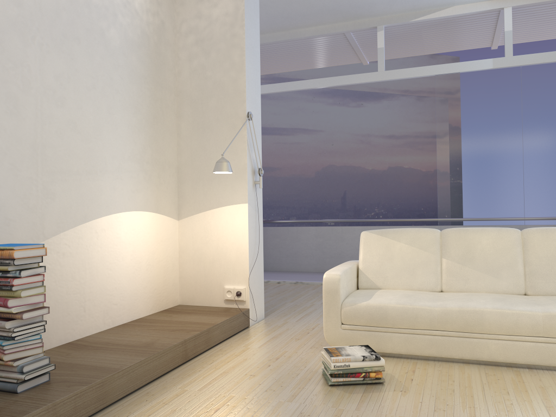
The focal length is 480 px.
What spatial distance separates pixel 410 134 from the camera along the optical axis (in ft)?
40.7

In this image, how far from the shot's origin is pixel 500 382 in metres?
2.77

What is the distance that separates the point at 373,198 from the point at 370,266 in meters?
8.31

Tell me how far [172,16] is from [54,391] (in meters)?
3.43

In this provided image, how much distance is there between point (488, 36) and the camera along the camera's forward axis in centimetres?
695

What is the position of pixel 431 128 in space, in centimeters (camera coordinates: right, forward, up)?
(402, 1263, 209)

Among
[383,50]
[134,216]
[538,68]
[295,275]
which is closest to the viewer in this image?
[134,216]

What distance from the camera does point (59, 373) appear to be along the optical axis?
101 inches

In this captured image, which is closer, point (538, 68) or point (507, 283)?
point (507, 283)

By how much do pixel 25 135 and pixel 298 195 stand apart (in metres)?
8.63

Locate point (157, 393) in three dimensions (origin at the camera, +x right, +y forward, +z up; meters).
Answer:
(-0.67, 2.69, -1.03)

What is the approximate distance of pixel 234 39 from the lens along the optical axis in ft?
14.1

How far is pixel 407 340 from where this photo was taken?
3.22m

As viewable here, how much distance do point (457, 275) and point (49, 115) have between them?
3077mm

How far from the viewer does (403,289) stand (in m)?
3.76

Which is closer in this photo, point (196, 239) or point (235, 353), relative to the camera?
point (235, 353)

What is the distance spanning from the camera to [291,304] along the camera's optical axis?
5.24m

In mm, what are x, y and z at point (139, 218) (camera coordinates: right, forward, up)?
(-1132, 3929, -78)

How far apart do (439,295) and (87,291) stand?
251 centimetres

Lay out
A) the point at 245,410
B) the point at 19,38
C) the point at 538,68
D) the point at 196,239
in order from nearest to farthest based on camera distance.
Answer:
the point at 245,410
the point at 19,38
the point at 196,239
the point at 538,68

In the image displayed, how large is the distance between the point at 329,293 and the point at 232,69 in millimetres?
2188

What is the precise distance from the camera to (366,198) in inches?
470

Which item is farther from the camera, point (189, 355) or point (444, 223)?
point (444, 223)
